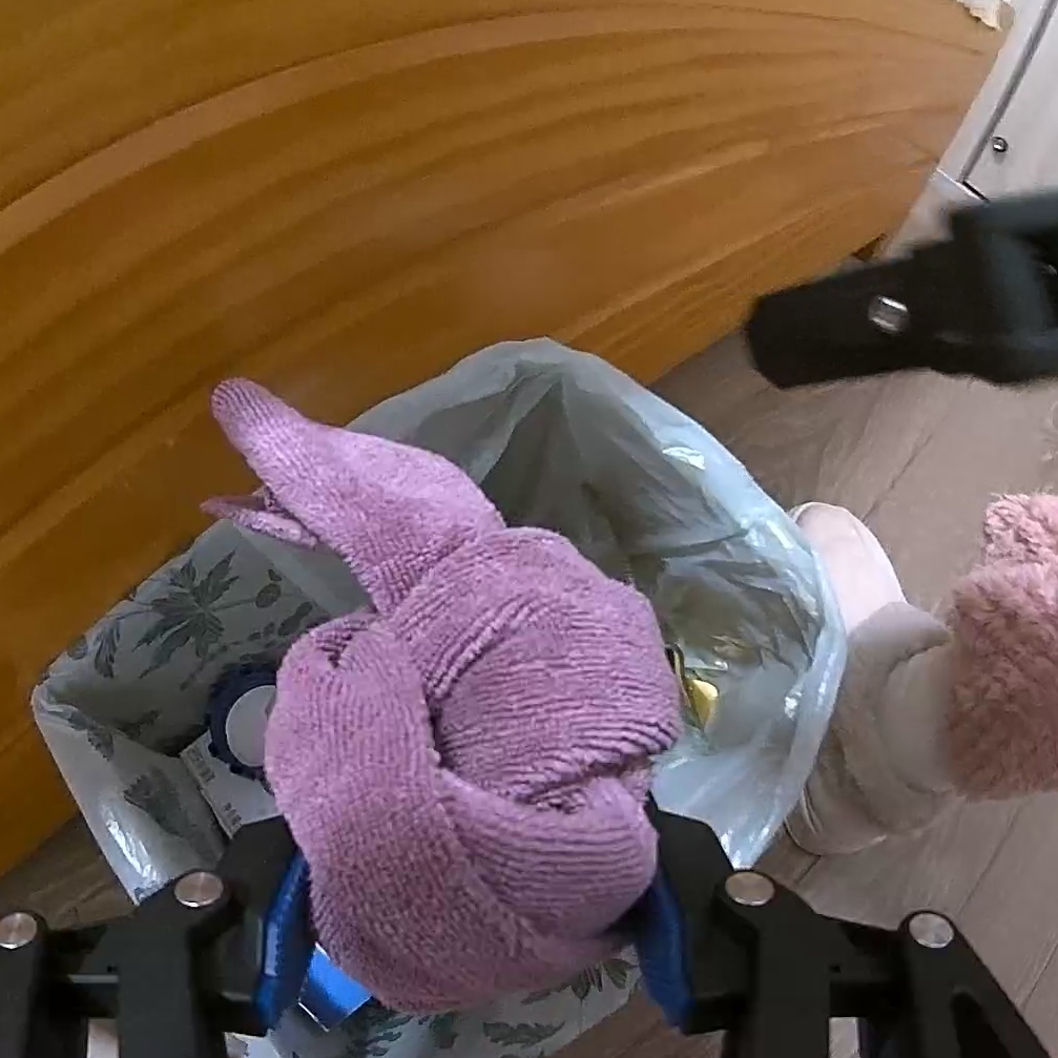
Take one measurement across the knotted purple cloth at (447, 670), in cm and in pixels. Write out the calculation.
True size ≈ 6.1 cm
Endpoints: (273, 710), (656, 623)
Size in the image = √((656 − 273)² + (710 − 623)²) = 393 px
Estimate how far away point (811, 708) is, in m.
0.20
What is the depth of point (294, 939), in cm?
7.7
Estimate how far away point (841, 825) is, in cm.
33.1
